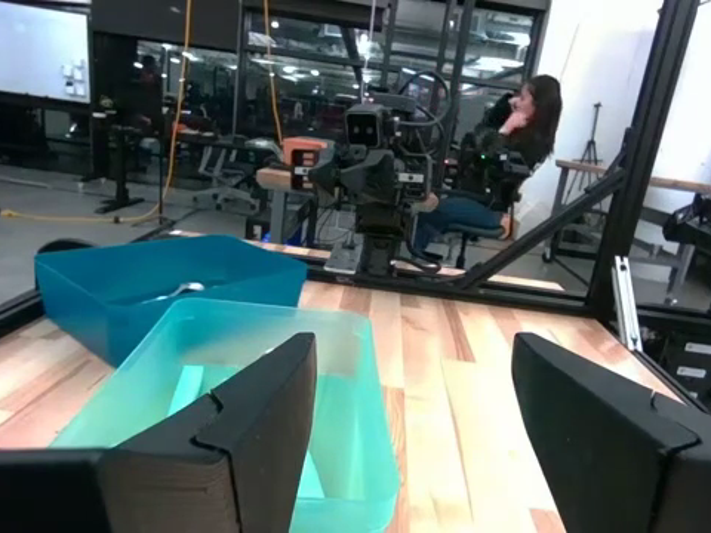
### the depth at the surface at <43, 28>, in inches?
149.6 in

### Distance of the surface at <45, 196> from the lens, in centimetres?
438.8 cm

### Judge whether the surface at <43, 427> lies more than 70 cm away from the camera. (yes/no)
No

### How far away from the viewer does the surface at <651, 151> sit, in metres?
0.678 m

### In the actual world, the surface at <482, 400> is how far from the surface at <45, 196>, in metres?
4.944 m

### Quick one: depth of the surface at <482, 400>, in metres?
0.472 m

